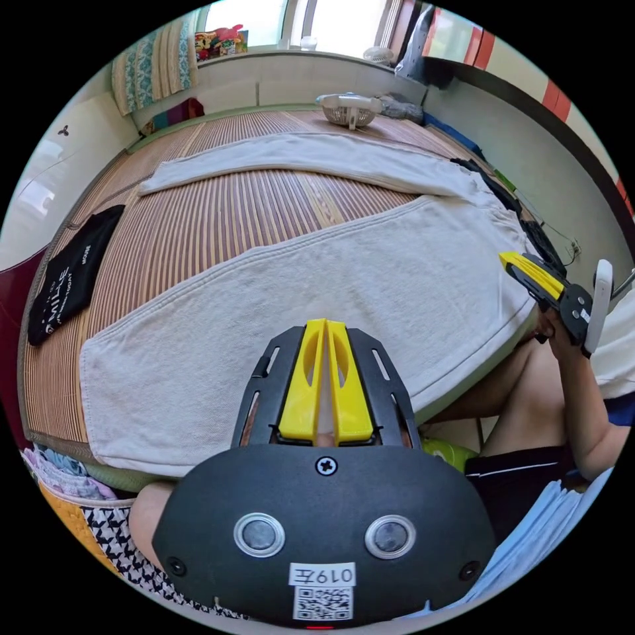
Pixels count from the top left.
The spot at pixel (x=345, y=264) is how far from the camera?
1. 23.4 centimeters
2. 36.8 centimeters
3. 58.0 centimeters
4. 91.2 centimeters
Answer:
1
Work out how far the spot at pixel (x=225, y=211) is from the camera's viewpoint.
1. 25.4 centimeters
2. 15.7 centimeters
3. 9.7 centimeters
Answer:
1
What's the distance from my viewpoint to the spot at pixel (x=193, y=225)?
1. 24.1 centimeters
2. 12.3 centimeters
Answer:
1
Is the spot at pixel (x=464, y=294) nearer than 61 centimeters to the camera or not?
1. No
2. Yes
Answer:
2
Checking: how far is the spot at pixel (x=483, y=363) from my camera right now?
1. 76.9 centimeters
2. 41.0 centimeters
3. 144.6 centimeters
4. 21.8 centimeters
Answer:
4
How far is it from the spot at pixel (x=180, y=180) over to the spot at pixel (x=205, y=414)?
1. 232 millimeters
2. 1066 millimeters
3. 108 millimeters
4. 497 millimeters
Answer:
4
